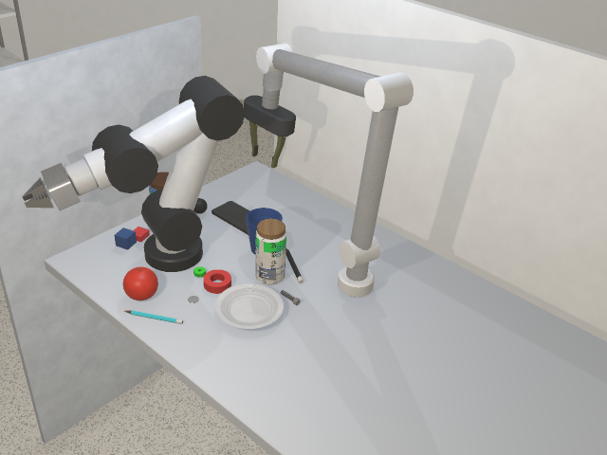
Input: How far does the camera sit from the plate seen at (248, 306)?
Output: Maybe 1.49 m.
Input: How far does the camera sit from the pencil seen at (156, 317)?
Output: Maybe 1.44 m.
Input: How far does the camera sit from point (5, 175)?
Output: Maybe 1.70 m.
